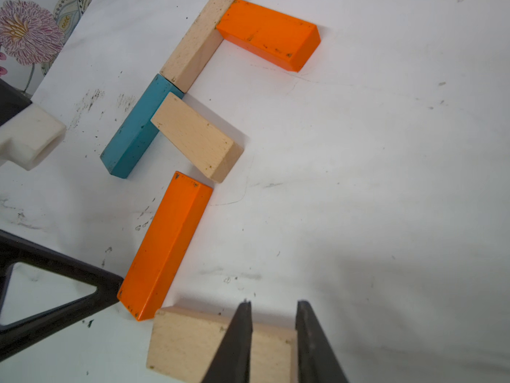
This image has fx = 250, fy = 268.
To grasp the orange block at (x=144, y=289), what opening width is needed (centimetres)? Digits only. 3.0
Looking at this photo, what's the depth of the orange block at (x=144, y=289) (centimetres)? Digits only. 15.5
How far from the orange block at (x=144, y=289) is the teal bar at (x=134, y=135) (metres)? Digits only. 0.117
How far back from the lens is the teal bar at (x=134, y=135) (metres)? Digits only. 0.207
